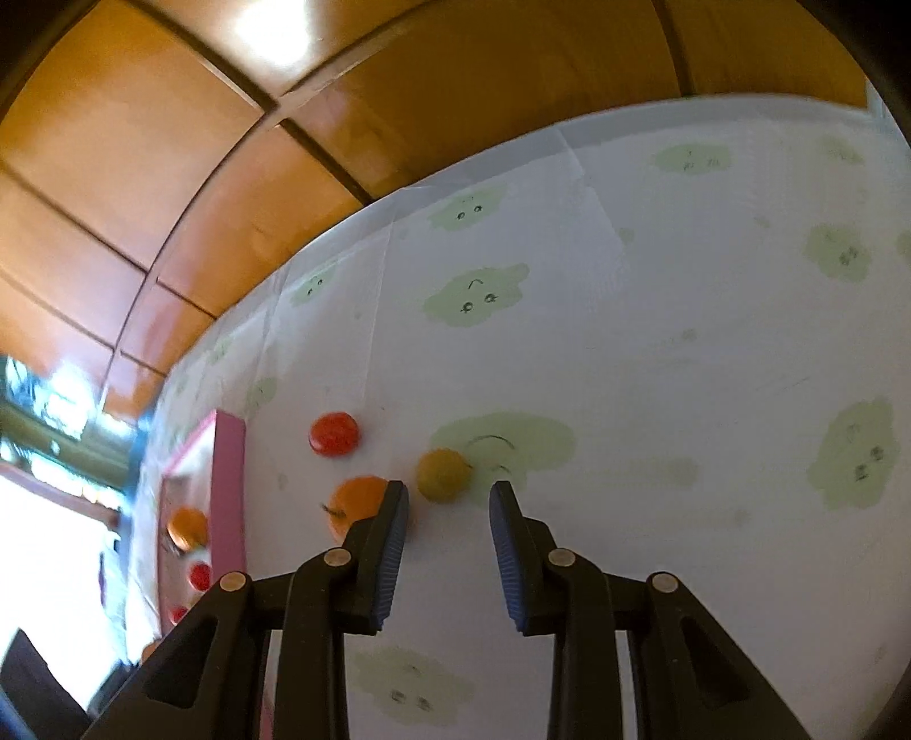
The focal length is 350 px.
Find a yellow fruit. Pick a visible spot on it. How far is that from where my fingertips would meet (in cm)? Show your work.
Where the fingertips would meet: pixel (451, 494), depth ≈ 12.9 cm
Yellow fruit: pixel (443, 474), depth ≈ 14.7 cm
Ahead = object depth - fingertip depth = 14.7 - 12.9 = 1.8 cm
Right of the fingertips ≈ -0.3 cm
Down from the fingertips ≈ -0.4 cm
Straight-line distance = √(ahead² + right² + down²) = √(1.8² + (-0.3)² + (-0.4)²) = 1.9 cm
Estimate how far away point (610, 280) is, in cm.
16.0
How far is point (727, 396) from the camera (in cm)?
11.1
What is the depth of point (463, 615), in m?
0.131
